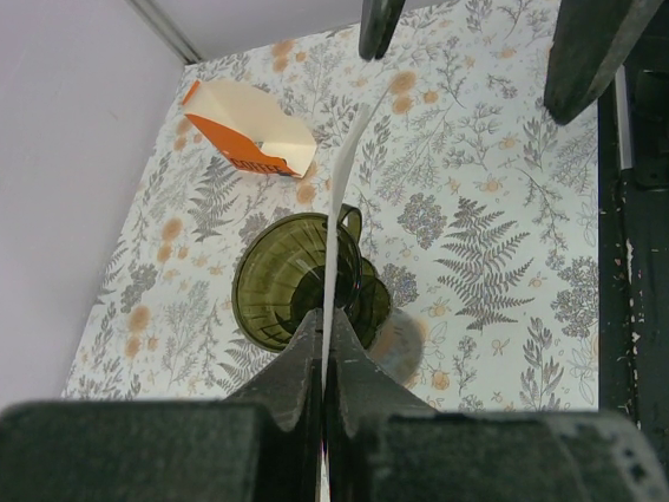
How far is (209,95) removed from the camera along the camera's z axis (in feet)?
2.028

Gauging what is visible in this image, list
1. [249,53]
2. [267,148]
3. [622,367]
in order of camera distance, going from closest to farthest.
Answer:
[622,367] < [267,148] < [249,53]

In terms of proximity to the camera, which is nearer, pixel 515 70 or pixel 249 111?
pixel 515 70

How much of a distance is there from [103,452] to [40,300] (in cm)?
76.6

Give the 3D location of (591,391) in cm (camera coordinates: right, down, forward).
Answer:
(22.6, 12.3, 40.1)

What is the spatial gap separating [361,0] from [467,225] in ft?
1.538

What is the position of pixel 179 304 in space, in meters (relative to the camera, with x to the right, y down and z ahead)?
(-0.220, 0.076, 0.653)

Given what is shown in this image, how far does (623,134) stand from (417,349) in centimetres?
31.0

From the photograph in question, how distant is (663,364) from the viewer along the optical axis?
38.4 cm

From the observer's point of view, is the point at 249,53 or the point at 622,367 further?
the point at 249,53

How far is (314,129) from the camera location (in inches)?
26.87

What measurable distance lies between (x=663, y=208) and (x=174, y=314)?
594mm

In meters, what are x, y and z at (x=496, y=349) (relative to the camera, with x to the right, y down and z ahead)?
(0.158, 0.096, 0.450)

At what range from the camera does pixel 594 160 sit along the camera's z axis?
486 millimetres

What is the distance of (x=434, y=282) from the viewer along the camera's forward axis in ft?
1.656

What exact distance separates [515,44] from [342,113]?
241 millimetres

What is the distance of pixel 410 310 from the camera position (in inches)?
19.83

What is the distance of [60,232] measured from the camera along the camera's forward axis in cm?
70.2

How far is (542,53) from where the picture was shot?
1.862 feet

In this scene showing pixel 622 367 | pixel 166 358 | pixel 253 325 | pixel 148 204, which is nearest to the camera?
pixel 253 325

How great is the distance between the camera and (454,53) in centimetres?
62.8

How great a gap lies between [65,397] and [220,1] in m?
0.703

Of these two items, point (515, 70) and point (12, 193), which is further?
point (12, 193)
